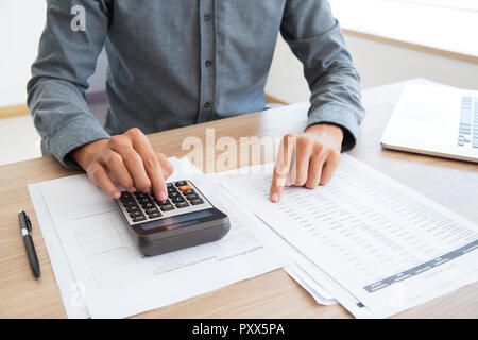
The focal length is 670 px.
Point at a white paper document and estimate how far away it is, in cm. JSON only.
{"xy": [121, 259], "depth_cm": 69.1}
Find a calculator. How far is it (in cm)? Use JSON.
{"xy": [172, 219], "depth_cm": 72.2}
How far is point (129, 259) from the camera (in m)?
0.692
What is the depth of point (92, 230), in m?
0.737
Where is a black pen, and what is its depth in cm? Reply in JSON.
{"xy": [29, 242], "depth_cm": 71.2}
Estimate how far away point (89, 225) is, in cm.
74.5
